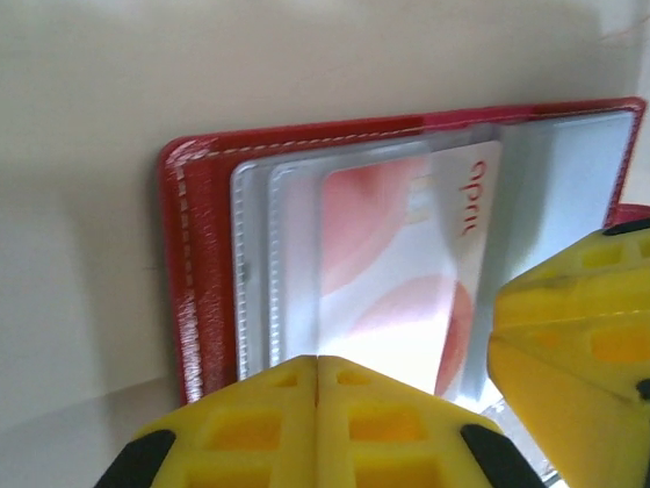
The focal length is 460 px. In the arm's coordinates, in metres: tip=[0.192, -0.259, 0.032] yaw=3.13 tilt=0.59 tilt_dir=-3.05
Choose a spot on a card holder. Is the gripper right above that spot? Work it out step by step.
Card holder: pixel (187, 257)
Spot straight below the gripper: (301, 361)
Error right in the image ≈ -0.020 m
Error up in the image ≈ 0.030 m
Image right, in the arm's axes = (cos(yaw), sin(yaw)) = (cos(3.13), sin(3.13)) = (-1.000, 0.012)
Image up, in the arm's axes = (-sin(yaw), cos(yaw)) = (-0.012, -1.000)
Move = error right × image right + error up × image up = -0.020 × (-1.000, 0.012) + 0.030 × (-0.012, -1.000) = (0.020, -0.030) m
Goal = tip + move = (0.192, -0.259) + (0.020, -0.030) = (0.212, -0.289) m
Length of the move = √(0.020² + (-0.030)²) = 0.036 m
Lined up (within 0.02 m)? 0.036 ≥ 0.02, so no
